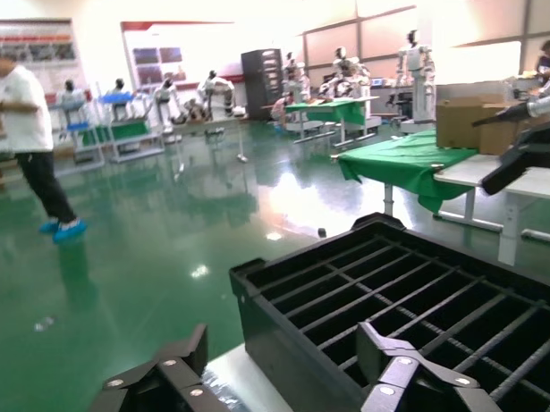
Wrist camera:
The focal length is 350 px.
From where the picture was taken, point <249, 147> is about 6.20 m away.
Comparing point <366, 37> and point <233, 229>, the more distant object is point <366, 37>.
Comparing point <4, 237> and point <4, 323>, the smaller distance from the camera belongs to point <4, 323>.
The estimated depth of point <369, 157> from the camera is 1.81 m.
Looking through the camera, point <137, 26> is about 6.97 m away.
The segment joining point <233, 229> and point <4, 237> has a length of 2.33 m.
